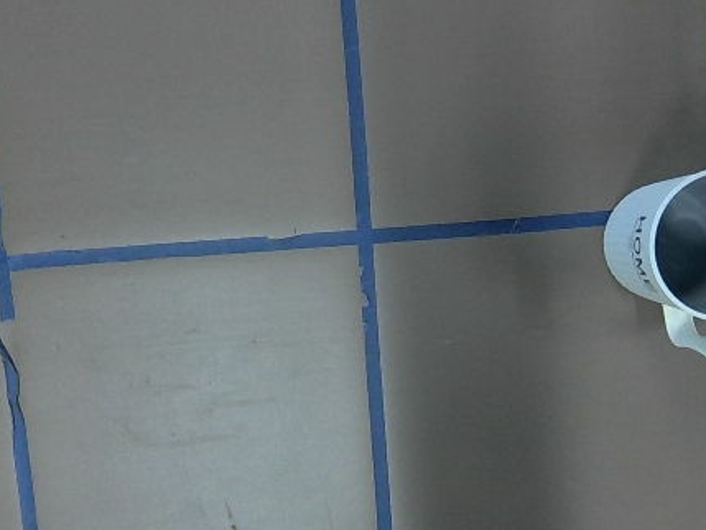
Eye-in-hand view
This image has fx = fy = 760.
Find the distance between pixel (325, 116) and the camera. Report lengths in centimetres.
50.4 cm

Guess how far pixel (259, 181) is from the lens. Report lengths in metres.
0.507 m

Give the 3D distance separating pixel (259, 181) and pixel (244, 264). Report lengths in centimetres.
5.5 cm

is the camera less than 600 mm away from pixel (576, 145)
yes

